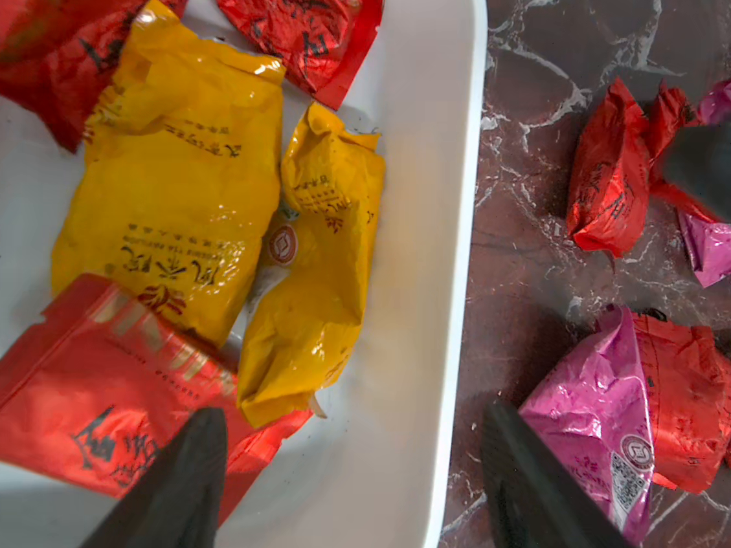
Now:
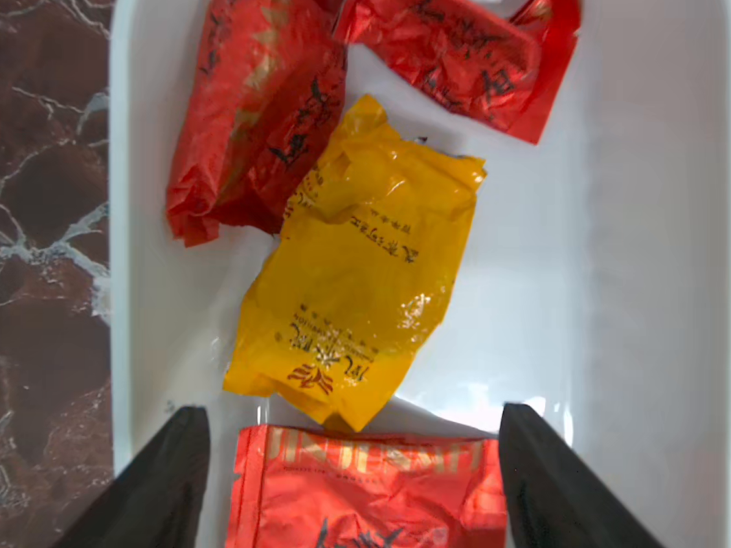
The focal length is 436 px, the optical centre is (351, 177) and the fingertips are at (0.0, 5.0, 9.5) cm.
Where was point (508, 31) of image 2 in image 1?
out of view
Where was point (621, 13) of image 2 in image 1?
[409, 26]
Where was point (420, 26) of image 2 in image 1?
out of view
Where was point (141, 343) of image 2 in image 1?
out of view
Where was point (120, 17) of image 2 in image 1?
out of view
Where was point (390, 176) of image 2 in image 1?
[198, 81]
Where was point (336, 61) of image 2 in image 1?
out of view
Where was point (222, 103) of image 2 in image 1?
out of view
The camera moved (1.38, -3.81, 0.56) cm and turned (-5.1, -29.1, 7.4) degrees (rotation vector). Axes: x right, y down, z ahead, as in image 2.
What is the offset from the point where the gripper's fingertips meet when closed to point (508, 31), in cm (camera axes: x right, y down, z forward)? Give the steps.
Same point in image 1: out of view, so can't triangulate
Depth ≈ 13.6 cm
Right of the camera ≈ 4.9 cm
Down from the camera ≈ -4.3 cm
Offset = (right, down, depth) - fingertips = (4.9, -4.3, 13.6) - (0.0, 5.0, 9.5) = (4.9, -9.3, 4.1) cm
If I closed now, would that point be between the fingertips? no
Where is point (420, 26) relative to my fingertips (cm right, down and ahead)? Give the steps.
Same point in image 1: out of view, so can't triangulate
Depth ≈ 15.0 cm
Right of the camera ≈ 2.4 cm
Down from the camera ≈ -4.9 cm
Offset = (right, down, depth) - fingertips = (2.4, -4.9, 15.0) - (0.0, 5.0, 9.5) = (2.4, -9.9, 5.5) cm
If I closed now, would that point be between the fingertips? no
